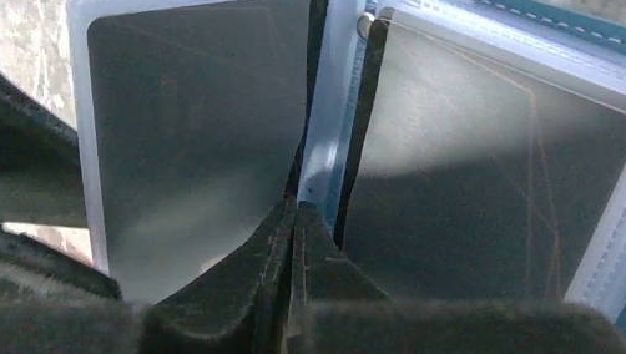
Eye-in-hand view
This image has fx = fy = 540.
Can you see whether the spot at <202, 251> or the spot at <545, 67> is farther from the camera?
[A] the spot at <545, 67> [B] the spot at <202, 251>
B
The spot at <107, 116> is how far from the camera in inches? No need to be exact.
4 inches
Does the spot at <44, 146> or the spot at <274, 301> sit farther from the camera?
[A] the spot at <44, 146> [B] the spot at <274, 301>
A
From where this photo was taken, how far away is the spot at <560, 30>?
[A] 17 inches [B] 8 inches [C] 2 inches [D] 4 inches
D
I want to know how far the spot at <560, 30> is from the spot at <302, 36>.
[A] 4 inches [B] 9 inches [C] 18 inches [D] 2 inches
D
